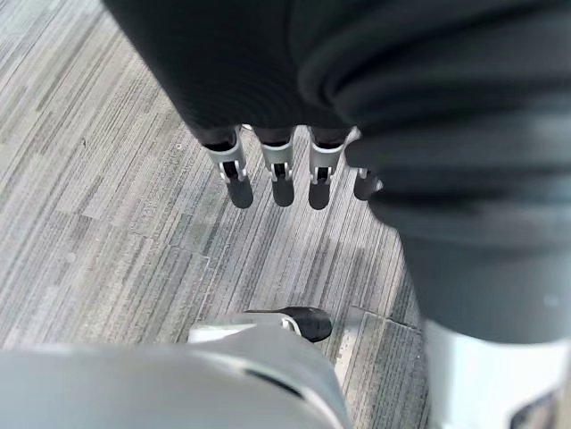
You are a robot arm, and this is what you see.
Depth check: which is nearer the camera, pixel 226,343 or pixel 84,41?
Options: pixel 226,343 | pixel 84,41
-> pixel 226,343
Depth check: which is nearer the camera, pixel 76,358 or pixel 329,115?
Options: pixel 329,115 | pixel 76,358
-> pixel 329,115
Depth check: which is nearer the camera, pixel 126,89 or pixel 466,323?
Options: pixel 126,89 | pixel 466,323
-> pixel 466,323
